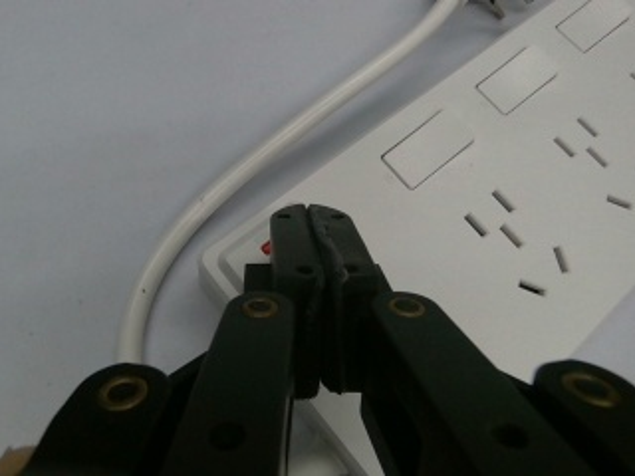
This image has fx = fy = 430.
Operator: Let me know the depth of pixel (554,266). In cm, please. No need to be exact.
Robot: 13 centimeters
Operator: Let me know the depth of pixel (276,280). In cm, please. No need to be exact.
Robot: 8 centimeters
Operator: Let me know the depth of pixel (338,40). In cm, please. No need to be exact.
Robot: 17 centimeters
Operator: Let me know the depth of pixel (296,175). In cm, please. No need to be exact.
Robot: 15 centimeters
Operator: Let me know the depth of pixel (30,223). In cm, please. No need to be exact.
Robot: 13 centimeters
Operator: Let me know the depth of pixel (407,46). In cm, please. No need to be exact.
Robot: 16 centimeters
